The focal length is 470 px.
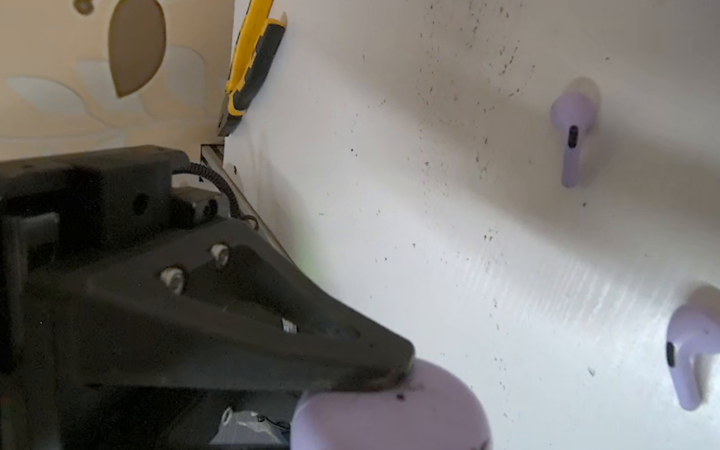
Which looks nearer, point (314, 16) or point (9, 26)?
point (314, 16)

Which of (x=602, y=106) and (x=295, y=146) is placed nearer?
(x=602, y=106)

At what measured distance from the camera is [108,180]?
0.412 ft

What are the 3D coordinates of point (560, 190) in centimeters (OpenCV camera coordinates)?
(8.1, -1.3, 18.3)

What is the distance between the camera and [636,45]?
0.505 feet

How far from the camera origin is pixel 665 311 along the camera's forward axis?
15.2 cm

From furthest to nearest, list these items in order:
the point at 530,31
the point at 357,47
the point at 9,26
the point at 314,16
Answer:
1. the point at 9,26
2. the point at 314,16
3. the point at 357,47
4. the point at 530,31

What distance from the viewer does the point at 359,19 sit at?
0.30 meters

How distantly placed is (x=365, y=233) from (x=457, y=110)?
0.11 metres

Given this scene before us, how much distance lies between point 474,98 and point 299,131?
0.651 ft

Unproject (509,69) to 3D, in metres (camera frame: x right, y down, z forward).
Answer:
(0.067, -0.064, 0.202)

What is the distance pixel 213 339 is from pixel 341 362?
0.03 meters

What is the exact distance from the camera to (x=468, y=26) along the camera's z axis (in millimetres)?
221

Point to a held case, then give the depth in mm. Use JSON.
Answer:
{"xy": [391, 430], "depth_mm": 105}

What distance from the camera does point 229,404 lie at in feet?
0.53

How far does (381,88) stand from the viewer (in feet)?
0.94

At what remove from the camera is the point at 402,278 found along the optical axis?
0.28m

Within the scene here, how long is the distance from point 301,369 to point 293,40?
1.072ft
